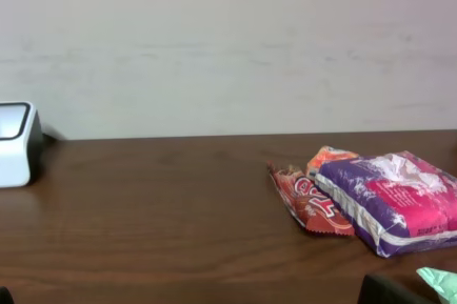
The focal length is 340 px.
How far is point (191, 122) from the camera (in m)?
0.610
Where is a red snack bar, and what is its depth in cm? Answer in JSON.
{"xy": [311, 206], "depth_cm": 37.7}
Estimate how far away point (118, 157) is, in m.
0.558
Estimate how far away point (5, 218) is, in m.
0.417
